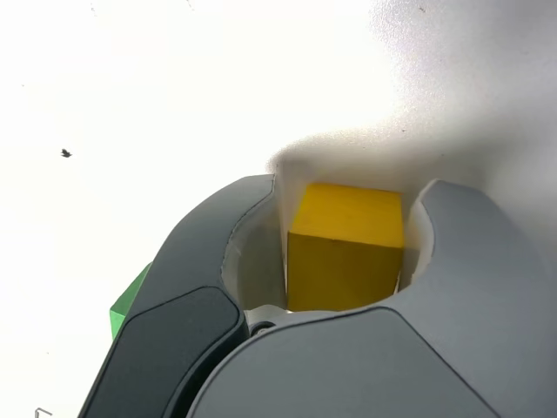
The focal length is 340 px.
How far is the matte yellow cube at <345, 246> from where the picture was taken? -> Somewhere near 11.4 centimeters.
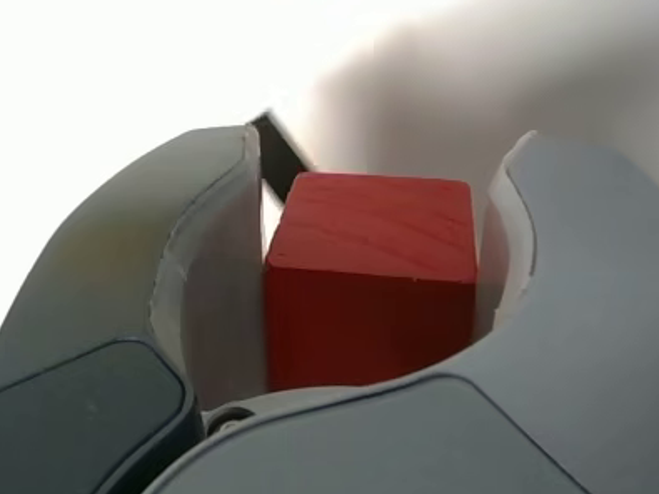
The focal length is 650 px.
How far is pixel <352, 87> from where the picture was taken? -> Somewhere near 19.7 centimeters.
